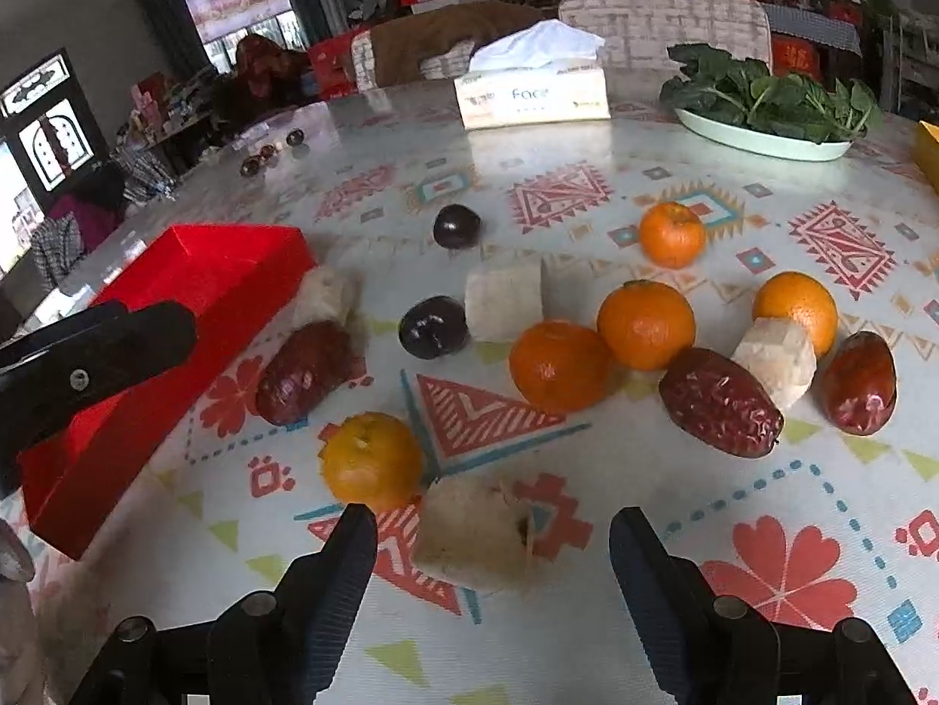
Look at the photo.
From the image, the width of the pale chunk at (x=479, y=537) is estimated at 2.7 centimeters.
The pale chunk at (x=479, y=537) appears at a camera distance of 10.5 centimeters.
